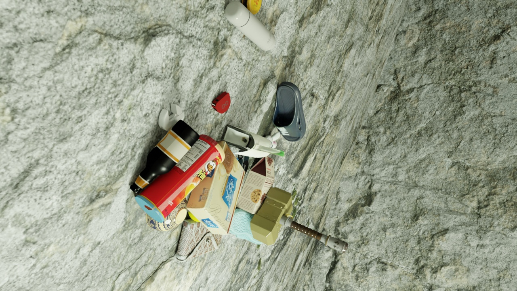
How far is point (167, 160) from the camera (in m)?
0.774
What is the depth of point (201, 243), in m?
1.081
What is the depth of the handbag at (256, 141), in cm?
109.0
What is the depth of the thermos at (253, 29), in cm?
96.7
